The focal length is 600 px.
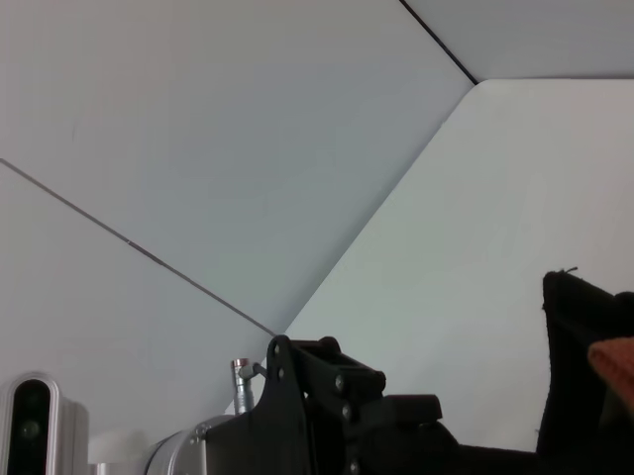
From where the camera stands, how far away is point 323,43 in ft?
2.169

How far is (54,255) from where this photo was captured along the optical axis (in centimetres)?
60.4

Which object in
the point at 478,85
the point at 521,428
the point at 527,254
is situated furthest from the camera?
the point at 478,85

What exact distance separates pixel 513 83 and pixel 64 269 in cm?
53.3

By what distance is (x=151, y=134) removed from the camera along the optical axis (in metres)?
0.611

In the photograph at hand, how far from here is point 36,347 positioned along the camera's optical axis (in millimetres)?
621

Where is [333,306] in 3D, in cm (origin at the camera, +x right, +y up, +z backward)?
(1.1, -7.9, -70.5)

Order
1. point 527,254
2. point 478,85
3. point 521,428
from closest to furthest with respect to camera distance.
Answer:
point 521,428 → point 527,254 → point 478,85

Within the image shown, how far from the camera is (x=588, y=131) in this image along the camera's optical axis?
1.823ft

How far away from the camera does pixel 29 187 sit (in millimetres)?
577

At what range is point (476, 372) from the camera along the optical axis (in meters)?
0.487

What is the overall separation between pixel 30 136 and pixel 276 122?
9.65 inches

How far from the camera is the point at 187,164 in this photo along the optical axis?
635 millimetres

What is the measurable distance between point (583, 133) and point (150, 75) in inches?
16.45

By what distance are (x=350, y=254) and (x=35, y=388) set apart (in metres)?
0.511

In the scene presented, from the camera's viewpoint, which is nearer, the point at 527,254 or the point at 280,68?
the point at 527,254

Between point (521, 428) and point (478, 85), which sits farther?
point (478, 85)

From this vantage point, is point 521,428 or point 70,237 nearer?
point 521,428

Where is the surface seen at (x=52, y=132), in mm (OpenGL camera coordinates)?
(-256, 101, -573)

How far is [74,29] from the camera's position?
1.828 feet

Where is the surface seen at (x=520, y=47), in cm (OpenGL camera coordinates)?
(20.4, 19.8, -62.7)

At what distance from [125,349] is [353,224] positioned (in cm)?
30.2

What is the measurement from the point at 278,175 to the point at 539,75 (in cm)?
30.6
